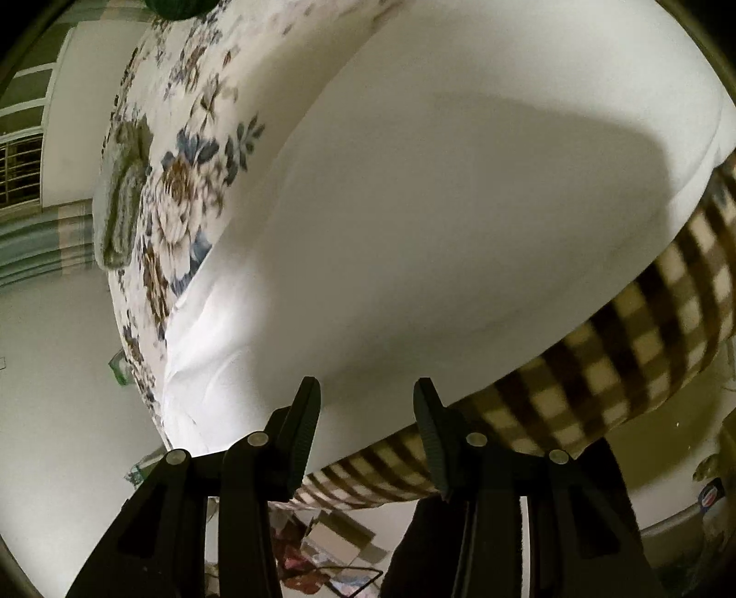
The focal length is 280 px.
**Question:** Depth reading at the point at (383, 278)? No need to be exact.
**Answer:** 14 cm

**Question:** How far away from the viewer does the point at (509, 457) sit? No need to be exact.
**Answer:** 7 cm

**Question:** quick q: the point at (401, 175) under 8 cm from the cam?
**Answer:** nope

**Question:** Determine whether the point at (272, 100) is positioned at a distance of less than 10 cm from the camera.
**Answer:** nope

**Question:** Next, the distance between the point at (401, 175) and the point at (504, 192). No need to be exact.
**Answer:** 5 cm

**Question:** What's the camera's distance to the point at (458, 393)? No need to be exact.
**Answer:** 13 cm

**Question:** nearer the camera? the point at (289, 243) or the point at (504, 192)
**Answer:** the point at (504, 192)

